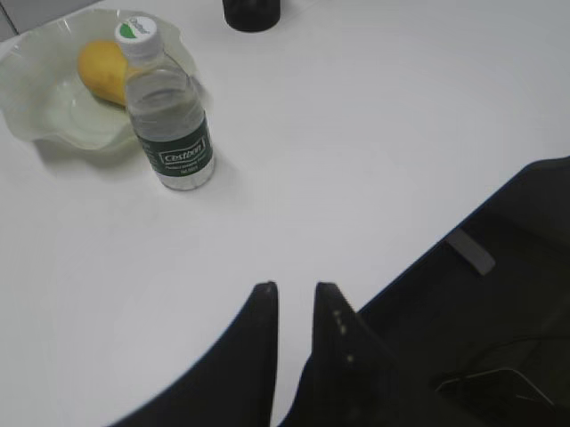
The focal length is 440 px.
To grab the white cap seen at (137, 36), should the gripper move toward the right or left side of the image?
left
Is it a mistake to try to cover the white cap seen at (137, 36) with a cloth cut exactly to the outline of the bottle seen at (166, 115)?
no
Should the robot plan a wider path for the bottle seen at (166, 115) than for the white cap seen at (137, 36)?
yes
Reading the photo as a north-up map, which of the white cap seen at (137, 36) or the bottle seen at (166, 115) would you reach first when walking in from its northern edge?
the white cap
